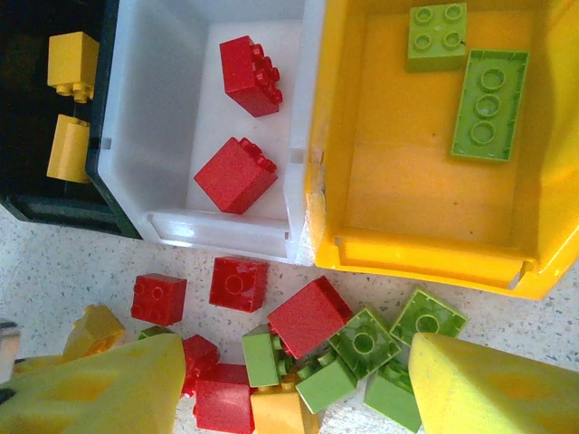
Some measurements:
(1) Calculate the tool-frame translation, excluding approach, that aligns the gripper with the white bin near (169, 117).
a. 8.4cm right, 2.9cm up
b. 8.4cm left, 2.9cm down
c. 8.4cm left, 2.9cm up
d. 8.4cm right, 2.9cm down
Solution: c.
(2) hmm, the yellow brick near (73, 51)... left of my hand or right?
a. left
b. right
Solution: a.
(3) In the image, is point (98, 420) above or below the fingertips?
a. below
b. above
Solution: a.
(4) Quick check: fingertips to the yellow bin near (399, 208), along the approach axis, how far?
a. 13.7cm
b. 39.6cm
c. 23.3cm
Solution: a.
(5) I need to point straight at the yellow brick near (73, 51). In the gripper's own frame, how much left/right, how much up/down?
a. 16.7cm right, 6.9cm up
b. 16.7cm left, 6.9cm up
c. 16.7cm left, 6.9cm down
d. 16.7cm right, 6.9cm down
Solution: b.
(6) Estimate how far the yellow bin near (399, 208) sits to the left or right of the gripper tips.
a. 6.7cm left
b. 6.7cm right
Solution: b.
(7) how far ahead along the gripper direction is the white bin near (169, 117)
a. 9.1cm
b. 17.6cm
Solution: b.
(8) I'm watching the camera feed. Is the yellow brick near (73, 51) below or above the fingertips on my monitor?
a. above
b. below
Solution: a.
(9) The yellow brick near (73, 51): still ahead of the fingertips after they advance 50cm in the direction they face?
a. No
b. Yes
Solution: a.
